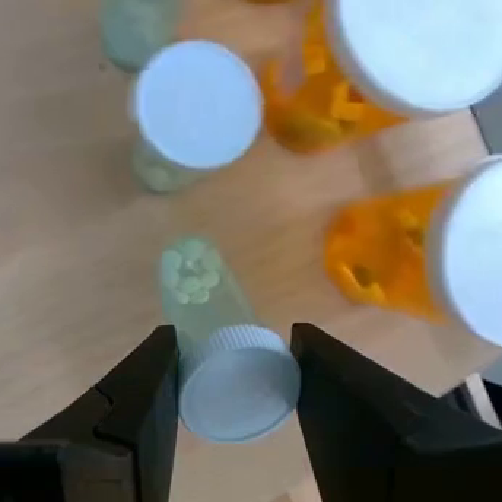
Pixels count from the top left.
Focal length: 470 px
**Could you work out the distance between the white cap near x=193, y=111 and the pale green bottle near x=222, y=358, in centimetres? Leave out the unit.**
5.0

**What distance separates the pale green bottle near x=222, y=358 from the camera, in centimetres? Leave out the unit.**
9.1

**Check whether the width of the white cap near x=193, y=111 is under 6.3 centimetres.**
Yep

